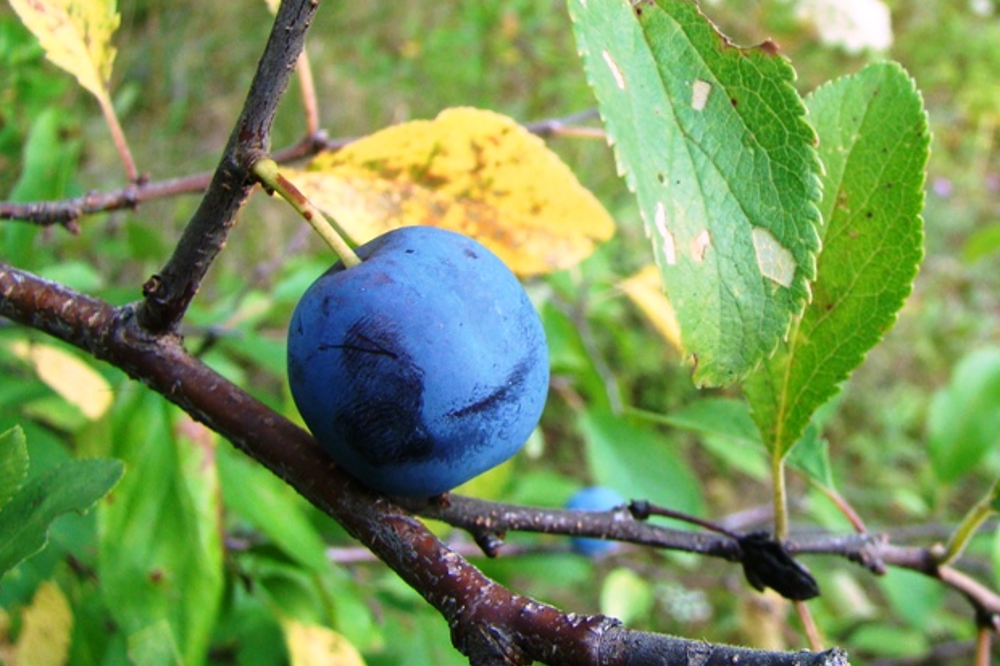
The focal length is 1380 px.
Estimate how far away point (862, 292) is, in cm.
8.9
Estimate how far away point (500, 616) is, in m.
0.070
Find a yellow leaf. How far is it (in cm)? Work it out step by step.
Position in the image: (463, 189)
Edges: (310, 163), (608, 216)
Apparent size = √((608 − 310)² + (216 − 163)²) = 303 px
Physical size ≈ 2.1 cm
Depth = focal length × physical size / apparent size = 1380 × 2.1 / 303 = 9.6 cm
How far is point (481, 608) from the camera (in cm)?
7.0
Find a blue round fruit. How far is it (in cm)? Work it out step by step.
Position in the image: (418, 362)
Edges: (408, 494), (428, 226)
Apparent size = √((428 − 408)² + (494 − 226)²) = 269 px
Physical size ≈ 1.5 cm
Depth = focal length × physical size / apparent size = 1380 × 1.5 / 269 = 7.7 cm
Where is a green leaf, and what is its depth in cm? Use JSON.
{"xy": [692, 133], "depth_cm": 6.6}
